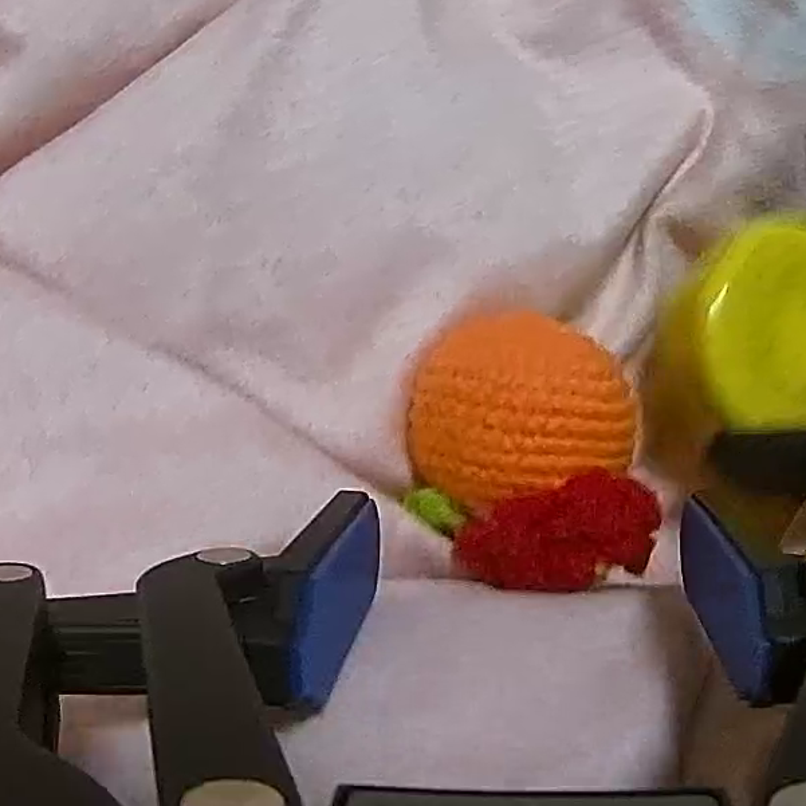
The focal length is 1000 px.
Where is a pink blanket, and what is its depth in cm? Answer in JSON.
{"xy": [44, 195], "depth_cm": 17.6}
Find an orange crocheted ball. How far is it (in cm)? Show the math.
Position in the image: (514, 407)
Edges: (407, 433), (625, 374)
Size in the image = sqrt((625 - 407)**2 + (433 - 374)**2) = 226 px
Physical size ~ 4.2 cm
Distance from the camera = focal length * physical size / size in the image = 1000 * 4.2 / 226 = 18.6 cm
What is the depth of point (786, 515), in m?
0.19
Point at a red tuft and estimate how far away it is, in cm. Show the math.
Position in the image: (559, 539)
Edges: (460, 566), (658, 509)
Size in the image = sqrt((658 - 460)**2 + (566 - 509)**2) = 206 px
Physical size ~ 3.7 cm
Distance from the camera = focal length * physical size / size in the image = 1000 * 3.7 / 206 = 18.0 cm
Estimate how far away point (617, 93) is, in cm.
23.2
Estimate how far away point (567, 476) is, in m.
0.18
